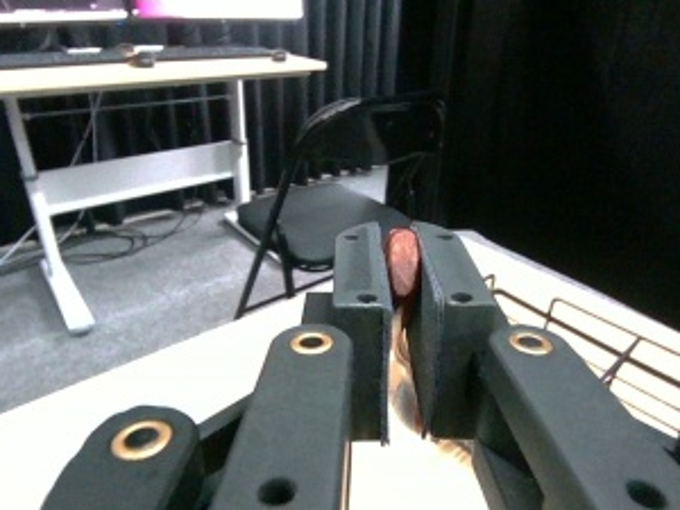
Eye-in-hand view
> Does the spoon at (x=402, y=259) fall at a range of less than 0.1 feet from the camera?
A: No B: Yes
A
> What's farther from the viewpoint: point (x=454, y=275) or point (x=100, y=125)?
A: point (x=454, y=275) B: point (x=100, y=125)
B
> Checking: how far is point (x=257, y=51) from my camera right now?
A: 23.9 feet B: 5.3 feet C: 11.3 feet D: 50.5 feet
B
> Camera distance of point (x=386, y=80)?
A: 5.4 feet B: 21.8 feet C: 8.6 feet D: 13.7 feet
C
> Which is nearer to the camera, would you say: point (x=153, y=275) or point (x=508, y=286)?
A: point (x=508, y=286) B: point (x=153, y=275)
A
